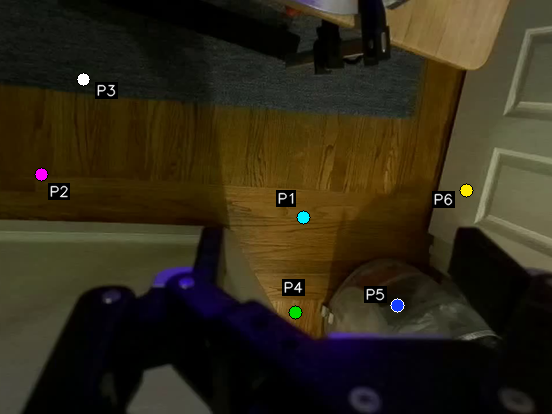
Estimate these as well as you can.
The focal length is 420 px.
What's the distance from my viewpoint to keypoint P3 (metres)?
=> 1.14 m.
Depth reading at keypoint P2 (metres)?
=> 1.19 m.
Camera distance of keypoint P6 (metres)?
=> 1.52 m.
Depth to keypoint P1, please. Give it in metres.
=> 1.50 m.
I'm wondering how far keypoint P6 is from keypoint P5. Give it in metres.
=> 0.48 m.
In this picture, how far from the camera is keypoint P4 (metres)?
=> 1.61 m.
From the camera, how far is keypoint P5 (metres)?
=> 1.41 m.
